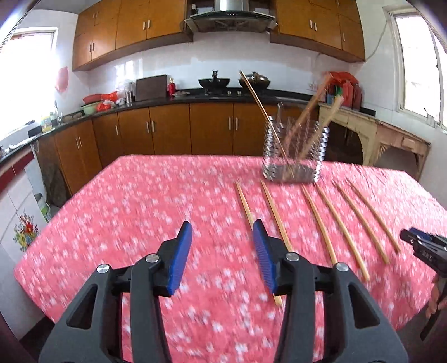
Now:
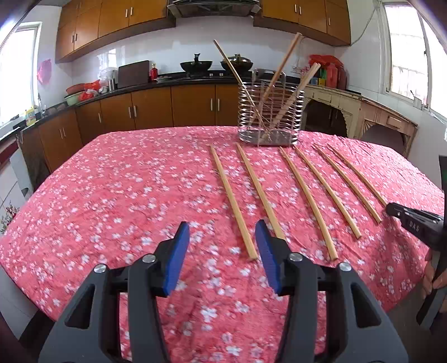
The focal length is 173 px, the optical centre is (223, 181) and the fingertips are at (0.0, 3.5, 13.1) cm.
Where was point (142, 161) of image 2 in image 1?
[169, 197]
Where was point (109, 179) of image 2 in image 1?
[136, 215]
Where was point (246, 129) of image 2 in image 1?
[270, 164]
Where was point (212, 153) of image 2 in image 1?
[238, 192]
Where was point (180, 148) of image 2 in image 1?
[207, 184]
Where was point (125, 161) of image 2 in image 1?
[151, 195]
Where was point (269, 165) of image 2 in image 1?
[292, 207]
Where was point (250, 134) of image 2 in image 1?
[274, 170]
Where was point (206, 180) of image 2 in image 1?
[235, 226]
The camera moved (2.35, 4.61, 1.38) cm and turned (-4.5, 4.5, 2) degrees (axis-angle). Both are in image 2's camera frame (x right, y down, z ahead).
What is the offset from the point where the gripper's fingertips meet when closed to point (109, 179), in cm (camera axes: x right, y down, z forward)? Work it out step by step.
Same point in image 1: (136, 215)
Lens distortion: too large to triangulate
Depth: about 23.8 cm
Right of the camera: about -18.6 cm
Down from the camera: about -0.4 cm
Offset = (right, down, depth) - fingertips = (-18.6, -0.4, 23.8) - (0.0, 3.5, 13.1) = (-18.6, -3.9, 10.7) cm
If I closed now, would that point be between the fingertips? no
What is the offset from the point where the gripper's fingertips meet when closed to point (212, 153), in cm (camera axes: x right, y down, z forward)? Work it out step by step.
Same point in image 1: (238, 192)
Lens distortion: small
Corrected for the turn = (238, 192) rotated by (4.5, -4.5, -2) degrees = (224, 178)
Parallax in y = 178 - 153 = 25 px
Pixels from centre = 178 - 181 = -3 px
Depth = (focal length * move down - pixels from centre * move ahead) / parallax = (173 * 4.61 - (-3) * 1.38) / 25 = (797.53 - (-4.14)) / 25 = 801.67 / 25 = 32.1 cm
Right of the camera = (x - centre x) * depth / focal length = (212 - 223) * 32.1 / 173 = -2.0 cm
Down from the camera = (y - centre y) * depth / focal length = (153 - 181) * 32.1 / 173 = -5.2 cm
Offset = (right, down, depth) - fingertips = (-2.0, -5.2, 32.1) - (0.0, 3.5, 13.1) = (-2.0, -8.7, 19.0) cm
If I closed now, would that point be between the fingertips? no
